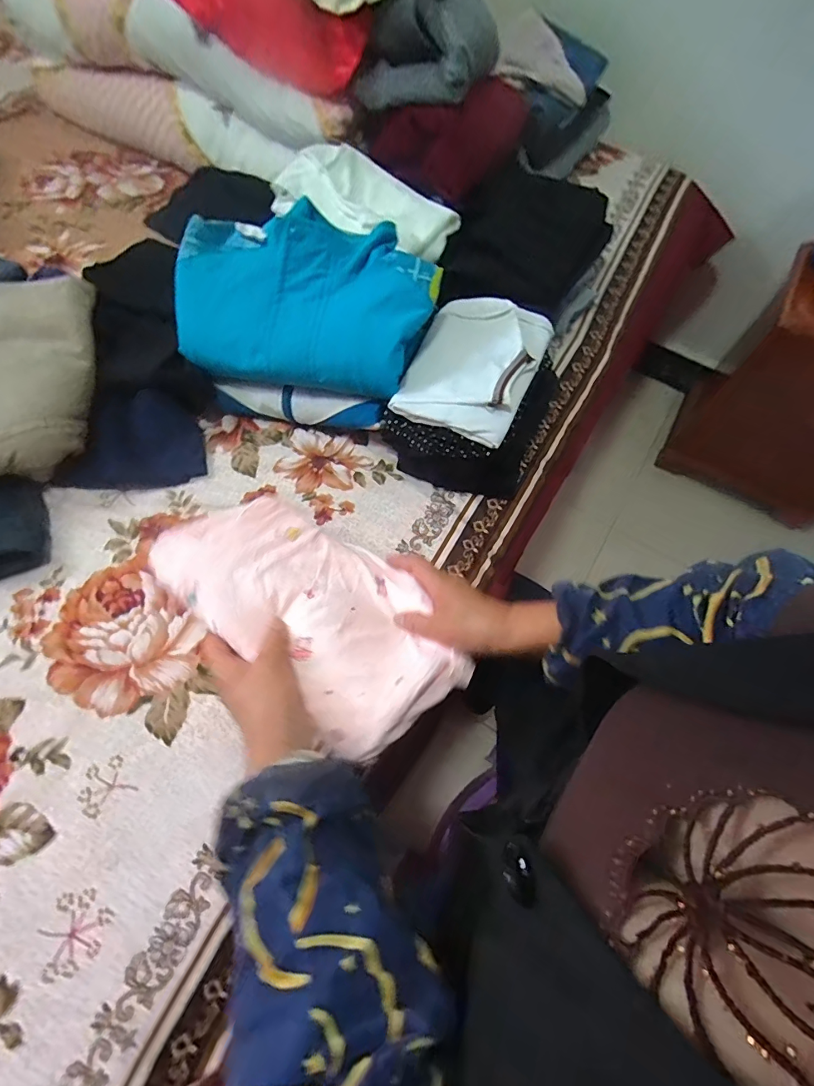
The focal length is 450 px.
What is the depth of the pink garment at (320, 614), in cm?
42.8
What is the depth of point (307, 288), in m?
0.524
